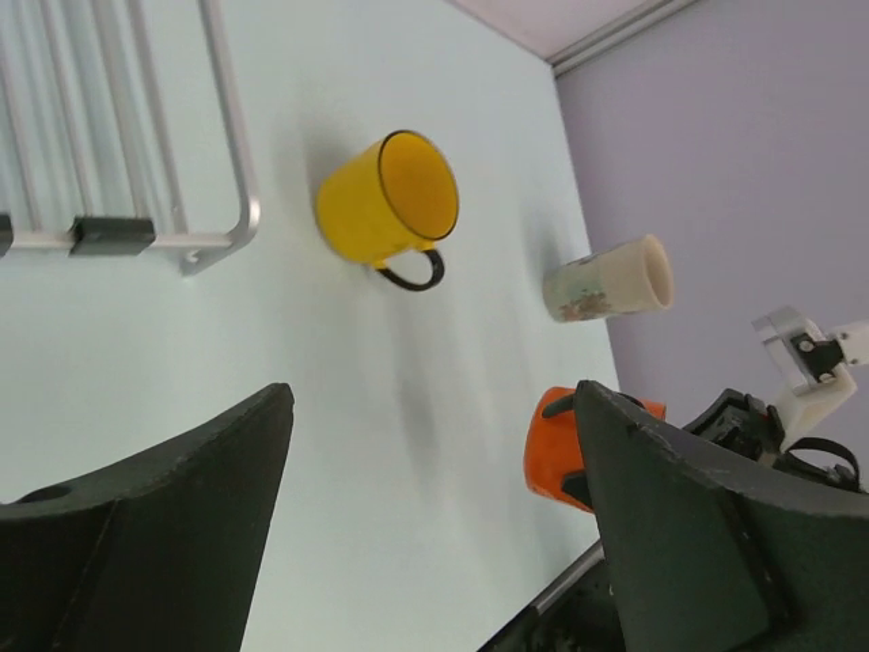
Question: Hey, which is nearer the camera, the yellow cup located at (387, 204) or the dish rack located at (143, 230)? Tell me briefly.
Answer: Looks like the dish rack.

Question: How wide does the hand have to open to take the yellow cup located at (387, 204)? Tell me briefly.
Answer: Somewhere near 10.2 centimeters.

